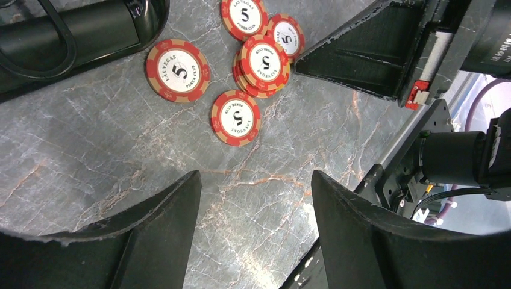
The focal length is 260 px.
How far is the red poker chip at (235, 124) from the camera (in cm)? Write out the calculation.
Real span: about 3.9 cm
Edge pixels: (235, 90), (235, 146)
Span in pixels = 146 - 90 = 56 px
Distance from the camera = focal length * real span / span in pixels = 260 * 3.9 / 56 = 18.1 cm
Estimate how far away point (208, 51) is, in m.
0.176
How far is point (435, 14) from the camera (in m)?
0.147
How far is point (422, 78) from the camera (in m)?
0.160
